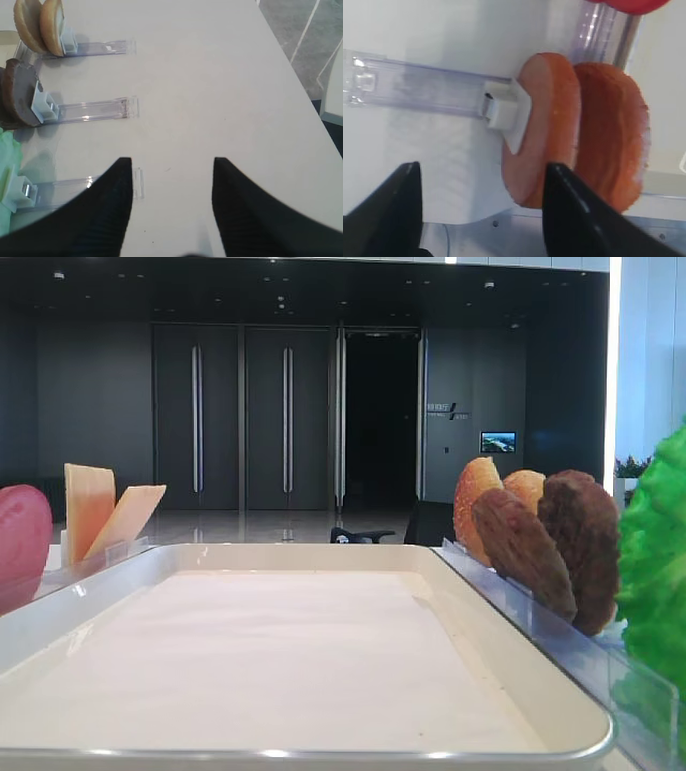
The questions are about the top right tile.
(1) What's the fingertip-to-target distance if the target is the bun halves at (572, 131)?
A) 0.185 metres B) 0.083 metres C) 0.124 metres
Solution: B)
